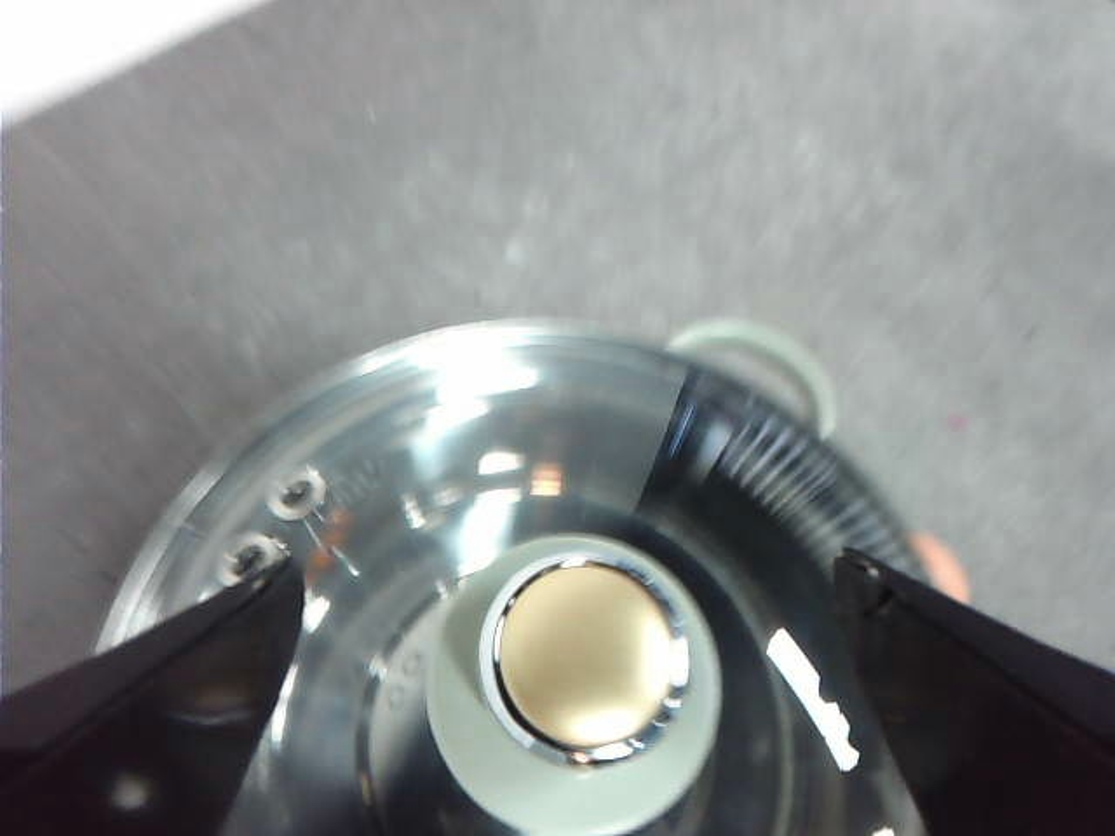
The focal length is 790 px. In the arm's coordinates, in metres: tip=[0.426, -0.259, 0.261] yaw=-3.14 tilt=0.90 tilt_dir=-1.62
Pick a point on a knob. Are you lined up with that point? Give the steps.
Knob: pixel (584, 659)
Spot straight below the gripper: (557, 653)
Gap right in the picture ~ 0.006 m
Gap up in the picture ~ -0.001 m
Picture right, in the arm's axes = (cos(yaw), sin(yaw)) = (cos(-3.14), sin(-3.14)) = (-1.000, -0.002)
Picture up, in the arm's axes = (-sin(yaw), cos(yaw)) = (0.002, -1.000)
Move = gap right * picture right + gap up * picture up = 0.006 * (-1.000, -0.002) + (-0.001) * (0.002, -1.000) = (-0.006, 0.001) m
Target = tip + move = (0.426, -0.259) + (-0.006, 0.001) = (0.420, -0.258) m
Length of the move = sqrt((-0.006)**2 + 0.001**2) = 0.006 m
Lined up (within 0.02 m)? 0.006 < 0.02, so yes
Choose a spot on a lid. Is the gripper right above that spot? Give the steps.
Lid: pixel (523, 401)
Spot straight below the gripper: (557, 653)
Gap right in the picture ~ -0.010 m
Gap up in the picture ~ 0.104 m
Picture right, in the arm's axes = (cos(yaw), sin(yaw)) = (cos(-3.14), sin(-3.14)) = (-1.000, -0.002)
Picture up, in the arm's axes = (-sin(yaw), cos(yaw)) = (0.002, -1.000)
Move = gap right * picture right + gap up * picture up = -0.010 * (-1.000, -0.002) + 0.104 * (0.002, -1.000) = (0.010, -0.104) m
Target = tip + move = (0.426, -0.259) + (0.010, -0.104) = (0.436, -0.363) m
Length of the move = sqrt(0.010**2 + (-0.104)**2) = 0.104 m
Lined up (within 0.02 m)? 0.104 >= 0.02, so no
